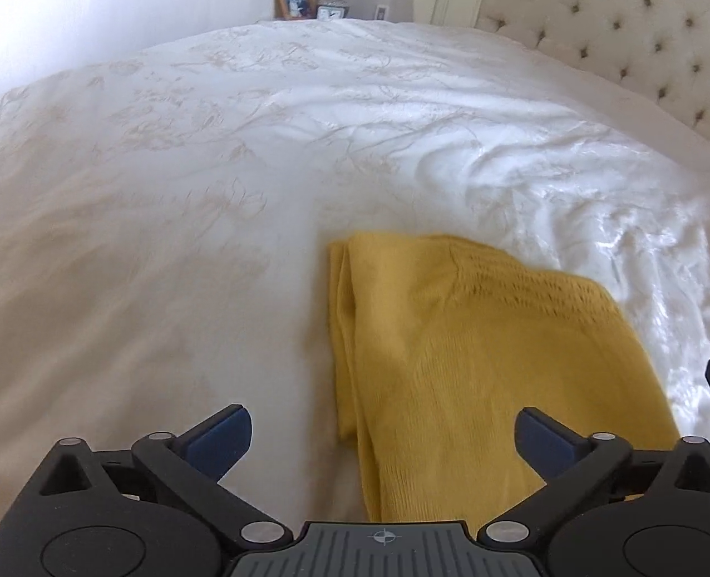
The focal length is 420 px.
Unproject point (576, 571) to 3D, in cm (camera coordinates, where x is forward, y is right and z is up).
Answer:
(4.4, 3.2, -4.1)

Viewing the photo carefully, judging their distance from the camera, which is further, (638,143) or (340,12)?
(340,12)

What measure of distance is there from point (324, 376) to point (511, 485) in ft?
0.363

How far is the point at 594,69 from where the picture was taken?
113.4 cm

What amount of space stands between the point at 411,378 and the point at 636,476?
124 millimetres

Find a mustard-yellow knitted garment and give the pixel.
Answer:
(478, 356)

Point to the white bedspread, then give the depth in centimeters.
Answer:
(166, 222), 28.5 centimeters

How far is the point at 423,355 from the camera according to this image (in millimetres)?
204

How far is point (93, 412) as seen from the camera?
17.5cm

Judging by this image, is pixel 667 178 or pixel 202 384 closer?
pixel 202 384

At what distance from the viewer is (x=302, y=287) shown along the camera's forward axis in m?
0.261

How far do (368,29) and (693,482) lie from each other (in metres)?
1.064

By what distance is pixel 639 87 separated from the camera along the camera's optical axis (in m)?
1.064

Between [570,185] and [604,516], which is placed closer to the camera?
[604,516]

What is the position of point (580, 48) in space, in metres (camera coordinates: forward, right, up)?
(1.125, 0.771, 0.870)

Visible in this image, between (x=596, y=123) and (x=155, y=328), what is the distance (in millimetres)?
811

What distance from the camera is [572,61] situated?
1.170m

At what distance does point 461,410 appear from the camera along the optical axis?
18.6 centimetres

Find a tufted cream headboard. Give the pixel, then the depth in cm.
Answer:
(667,44), 91.6 cm

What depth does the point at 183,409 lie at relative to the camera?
0.188 m
